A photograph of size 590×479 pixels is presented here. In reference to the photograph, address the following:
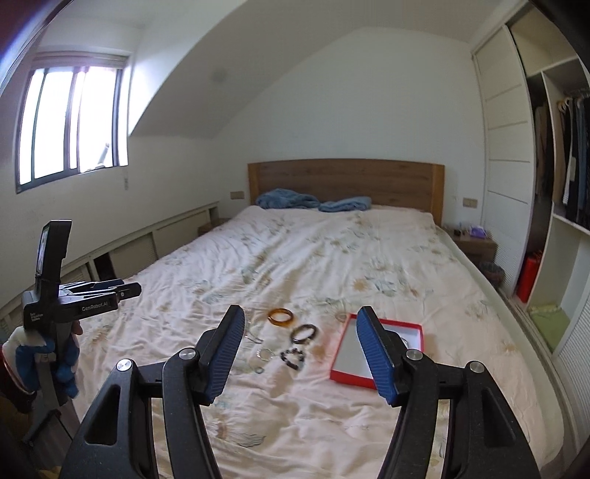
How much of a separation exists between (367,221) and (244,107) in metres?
1.712

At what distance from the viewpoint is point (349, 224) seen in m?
1.475

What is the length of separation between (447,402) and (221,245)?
50.97 inches

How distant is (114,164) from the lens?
1176 millimetres

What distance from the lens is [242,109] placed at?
6.495ft

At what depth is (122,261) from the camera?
1.329m

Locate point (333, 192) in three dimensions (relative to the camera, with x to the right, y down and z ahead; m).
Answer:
(0.295, -0.526, 2.001)

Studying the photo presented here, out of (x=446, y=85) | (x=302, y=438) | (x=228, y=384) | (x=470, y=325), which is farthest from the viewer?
(x=446, y=85)

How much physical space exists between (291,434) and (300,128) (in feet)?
7.183

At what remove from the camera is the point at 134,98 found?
103.6 centimetres

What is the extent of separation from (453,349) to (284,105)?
225.5 cm

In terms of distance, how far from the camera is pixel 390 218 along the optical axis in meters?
1.535

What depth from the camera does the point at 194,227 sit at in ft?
6.955

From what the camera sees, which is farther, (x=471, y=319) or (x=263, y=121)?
(x=263, y=121)

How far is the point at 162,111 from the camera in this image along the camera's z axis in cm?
125.4

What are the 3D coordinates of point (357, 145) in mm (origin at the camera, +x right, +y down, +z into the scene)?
(507, -945, 1844)

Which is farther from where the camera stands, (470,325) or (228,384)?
(470,325)
